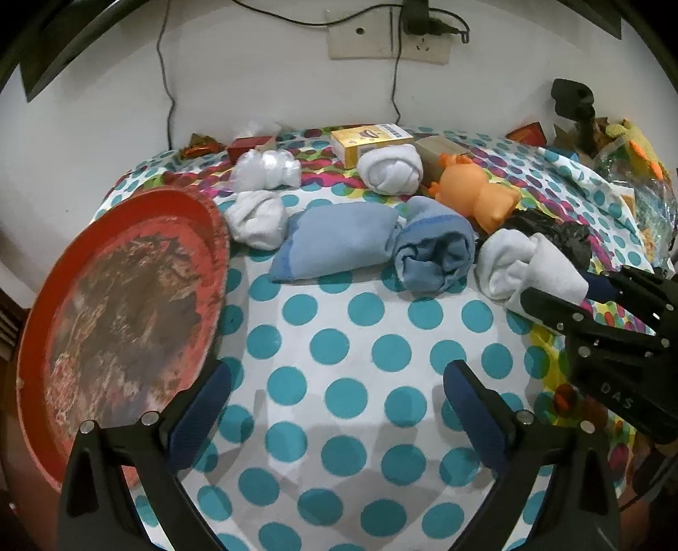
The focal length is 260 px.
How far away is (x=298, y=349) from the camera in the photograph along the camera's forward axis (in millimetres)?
159

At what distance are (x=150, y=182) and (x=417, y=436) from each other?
427mm

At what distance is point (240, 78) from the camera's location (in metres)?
0.27

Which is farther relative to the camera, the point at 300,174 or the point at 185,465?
the point at 300,174

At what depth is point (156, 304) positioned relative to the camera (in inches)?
7.29

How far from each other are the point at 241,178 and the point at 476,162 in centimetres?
28.6

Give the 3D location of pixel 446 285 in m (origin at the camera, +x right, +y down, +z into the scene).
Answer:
(0.072, -0.002, 0.163)

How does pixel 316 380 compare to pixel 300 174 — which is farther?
pixel 300 174

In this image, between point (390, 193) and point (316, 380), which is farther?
point (390, 193)

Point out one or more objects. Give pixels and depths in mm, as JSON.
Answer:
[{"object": "yellow box", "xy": [369, 142], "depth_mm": 252}, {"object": "worn red tray", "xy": [127, 305], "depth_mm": 187}]

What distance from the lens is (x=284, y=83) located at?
0.28 m

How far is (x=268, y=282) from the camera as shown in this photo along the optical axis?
0.19 m

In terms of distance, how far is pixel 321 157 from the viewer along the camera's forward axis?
0.29m

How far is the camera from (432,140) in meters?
0.22

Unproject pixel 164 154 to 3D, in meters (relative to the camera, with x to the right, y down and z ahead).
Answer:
(-0.297, -0.228, 0.330)

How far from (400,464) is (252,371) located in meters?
0.10

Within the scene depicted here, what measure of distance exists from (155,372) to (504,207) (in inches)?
11.55

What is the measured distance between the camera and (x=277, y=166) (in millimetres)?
235
